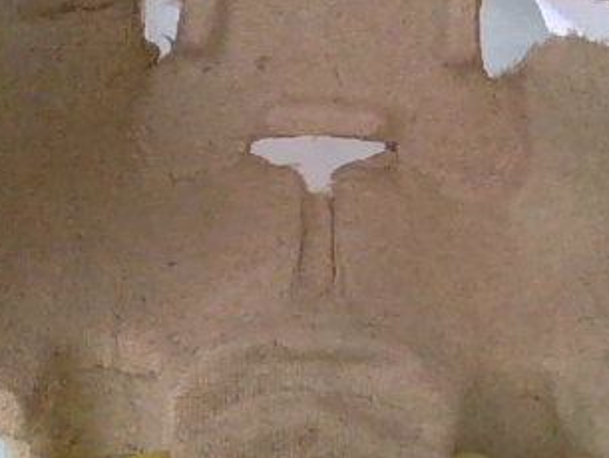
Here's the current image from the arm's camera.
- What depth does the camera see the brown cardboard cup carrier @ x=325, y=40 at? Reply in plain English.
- About 10.7 cm.
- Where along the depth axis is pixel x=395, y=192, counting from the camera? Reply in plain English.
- Maybe 10.4 cm.
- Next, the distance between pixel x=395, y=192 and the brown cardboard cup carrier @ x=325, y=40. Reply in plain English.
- Close to 2.3 cm.
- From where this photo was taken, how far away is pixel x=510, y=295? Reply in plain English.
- Roughly 9.9 cm.
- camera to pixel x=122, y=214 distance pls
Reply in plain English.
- 10.1 cm, roughly.
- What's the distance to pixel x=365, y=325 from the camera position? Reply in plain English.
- It's about 9.0 cm away.
